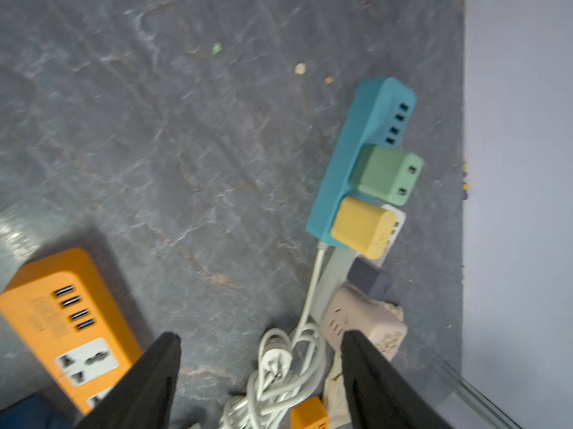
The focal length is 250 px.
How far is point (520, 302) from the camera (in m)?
0.415
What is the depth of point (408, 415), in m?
0.056
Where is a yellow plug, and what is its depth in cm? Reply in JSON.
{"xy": [363, 228], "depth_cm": 22.2}
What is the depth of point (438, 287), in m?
0.441
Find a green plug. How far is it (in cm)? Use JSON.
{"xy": [387, 169], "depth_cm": 21.0}
